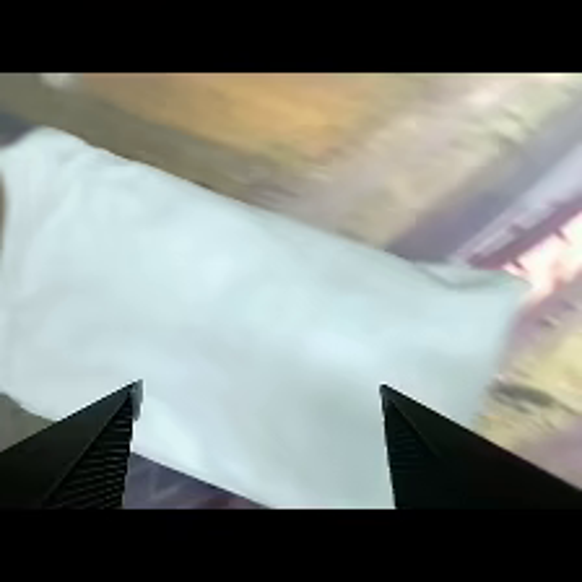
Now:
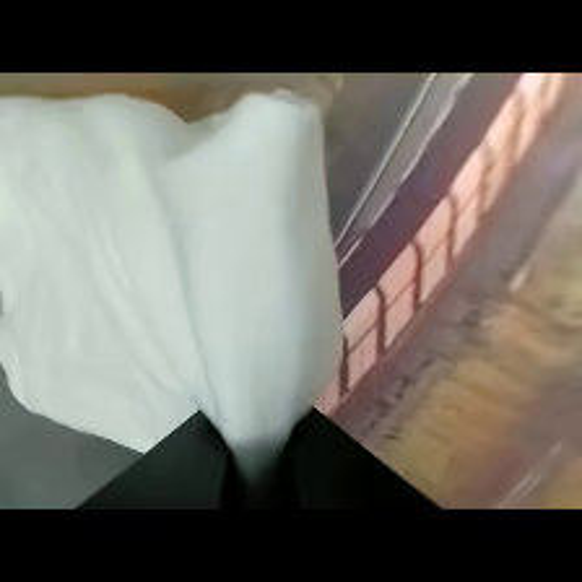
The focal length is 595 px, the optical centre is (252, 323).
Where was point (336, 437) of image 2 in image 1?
on the gripper
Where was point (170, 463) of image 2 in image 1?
on the gripper
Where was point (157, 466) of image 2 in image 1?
on the gripper
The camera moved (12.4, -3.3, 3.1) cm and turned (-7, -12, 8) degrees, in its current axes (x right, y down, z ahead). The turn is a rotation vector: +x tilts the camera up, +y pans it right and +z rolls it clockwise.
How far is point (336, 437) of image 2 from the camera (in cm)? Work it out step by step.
Same point in image 1: it moves with the camera, so can't triangulate
Depth: about 15.5 cm
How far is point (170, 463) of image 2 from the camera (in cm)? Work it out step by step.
Same point in image 1: it moves with the camera, so can't triangulate
Depth: about 13.9 cm
